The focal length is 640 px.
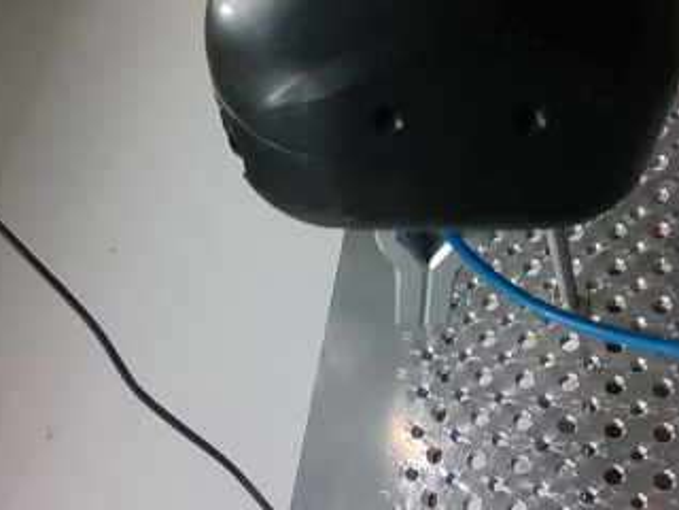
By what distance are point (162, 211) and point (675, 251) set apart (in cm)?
131.0

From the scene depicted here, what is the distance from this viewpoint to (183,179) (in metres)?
1.512

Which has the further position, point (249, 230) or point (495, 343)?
point (249, 230)

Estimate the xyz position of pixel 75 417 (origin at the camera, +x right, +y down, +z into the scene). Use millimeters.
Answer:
(-511, 315, 1278)

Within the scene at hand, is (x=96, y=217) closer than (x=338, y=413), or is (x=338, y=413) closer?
(x=338, y=413)

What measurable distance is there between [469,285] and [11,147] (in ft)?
5.816

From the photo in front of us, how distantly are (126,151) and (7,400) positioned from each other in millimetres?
632

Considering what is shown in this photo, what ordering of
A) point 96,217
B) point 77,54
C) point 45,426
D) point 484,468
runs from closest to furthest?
point 484,468, point 45,426, point 96,217, point 77,54

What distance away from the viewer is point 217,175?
1.478 meters

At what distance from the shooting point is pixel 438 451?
308mm

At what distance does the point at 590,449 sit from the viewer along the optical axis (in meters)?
0.281

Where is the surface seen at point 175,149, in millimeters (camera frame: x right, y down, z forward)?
(-390, -250, 1567)

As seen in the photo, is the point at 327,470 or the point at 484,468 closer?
the point at 484,468

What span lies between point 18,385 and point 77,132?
68.9 centimetres

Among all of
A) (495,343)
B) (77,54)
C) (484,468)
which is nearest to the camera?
(484,468)

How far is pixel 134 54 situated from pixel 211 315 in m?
0.882

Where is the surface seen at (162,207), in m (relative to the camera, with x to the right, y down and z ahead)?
(-0.401, -0.108, 1.494)

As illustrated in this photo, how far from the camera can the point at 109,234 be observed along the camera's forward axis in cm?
150.8

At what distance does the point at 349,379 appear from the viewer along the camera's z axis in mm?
343

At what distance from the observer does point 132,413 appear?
1226 mm

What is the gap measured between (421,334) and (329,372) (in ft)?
0.177

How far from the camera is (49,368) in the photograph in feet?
4.465

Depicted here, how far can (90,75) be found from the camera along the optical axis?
1.825m
